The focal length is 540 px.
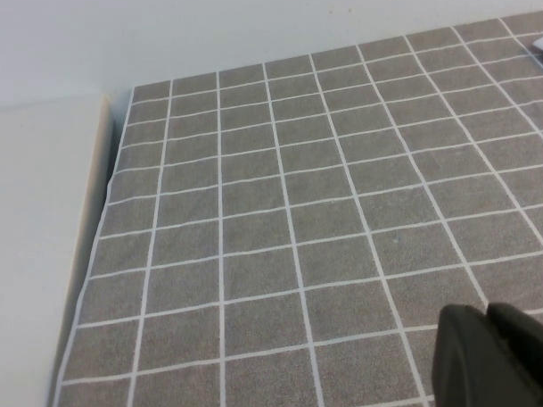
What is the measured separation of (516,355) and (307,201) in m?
0.316

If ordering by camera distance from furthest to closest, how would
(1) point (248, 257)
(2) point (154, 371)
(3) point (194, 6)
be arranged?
(3) point (194, 6) → (1) point (248, 257) → (2) point (154, 371)

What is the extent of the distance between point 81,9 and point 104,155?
14.9cm

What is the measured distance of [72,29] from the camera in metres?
0.552

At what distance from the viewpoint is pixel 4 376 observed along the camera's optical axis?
1.042ft

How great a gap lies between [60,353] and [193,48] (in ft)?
1.207

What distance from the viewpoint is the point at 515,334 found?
9.6 cm

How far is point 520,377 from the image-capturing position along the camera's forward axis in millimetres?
82

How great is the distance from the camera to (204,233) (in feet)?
1.283

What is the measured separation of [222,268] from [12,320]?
0.140 m

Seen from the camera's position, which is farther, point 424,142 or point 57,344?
point 424,142

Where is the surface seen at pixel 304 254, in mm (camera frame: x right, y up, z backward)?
(22, -34, -359)

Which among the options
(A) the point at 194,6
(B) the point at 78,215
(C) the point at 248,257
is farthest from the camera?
(A) the point at 194,6

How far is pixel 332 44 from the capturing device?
60.2 cm

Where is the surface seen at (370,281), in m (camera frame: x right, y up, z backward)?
(0.061, -0.048, -0.333)

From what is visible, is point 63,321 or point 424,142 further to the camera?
point 424,142

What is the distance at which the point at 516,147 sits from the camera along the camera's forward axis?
0.418m

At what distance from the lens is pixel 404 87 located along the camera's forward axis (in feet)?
1.694

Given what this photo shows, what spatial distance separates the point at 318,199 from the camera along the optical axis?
0.404 metres

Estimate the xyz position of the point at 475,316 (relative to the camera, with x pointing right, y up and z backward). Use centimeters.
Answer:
(3.9, -2.1, -10.3)

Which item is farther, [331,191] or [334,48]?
[334,48]

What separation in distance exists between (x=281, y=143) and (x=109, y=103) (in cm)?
24.0

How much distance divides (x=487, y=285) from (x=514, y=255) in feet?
0.103
